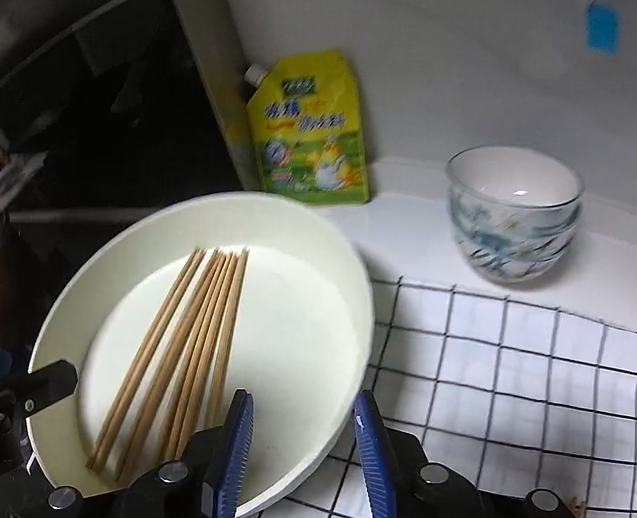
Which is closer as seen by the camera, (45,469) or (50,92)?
(45,469)

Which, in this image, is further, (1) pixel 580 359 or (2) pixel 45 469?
(1) pixel 580 359

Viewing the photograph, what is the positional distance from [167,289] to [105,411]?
13.5 centimetres

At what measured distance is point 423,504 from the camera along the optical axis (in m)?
0.06

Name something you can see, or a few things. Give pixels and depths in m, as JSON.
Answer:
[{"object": "checked cloth", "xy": [543, 420], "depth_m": 0.225}]

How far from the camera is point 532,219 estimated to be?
237mm

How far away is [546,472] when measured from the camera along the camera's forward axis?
0.20 meters

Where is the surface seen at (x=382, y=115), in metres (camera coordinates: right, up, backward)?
(0.069, 0.156, -0.377)

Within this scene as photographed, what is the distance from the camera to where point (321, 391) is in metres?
0.25

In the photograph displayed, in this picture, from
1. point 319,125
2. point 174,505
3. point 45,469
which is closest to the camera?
point 174,505

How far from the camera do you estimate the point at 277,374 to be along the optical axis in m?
0.27

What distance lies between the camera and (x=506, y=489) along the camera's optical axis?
19.7 cm

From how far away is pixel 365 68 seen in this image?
344 millimetres

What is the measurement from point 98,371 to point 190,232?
165mm

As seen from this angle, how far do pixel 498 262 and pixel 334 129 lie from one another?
21.7cm

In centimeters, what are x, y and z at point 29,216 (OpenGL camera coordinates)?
(-63.5, 12.3, -64.1)

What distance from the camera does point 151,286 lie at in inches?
14.02

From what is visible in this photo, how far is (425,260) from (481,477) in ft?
0.68
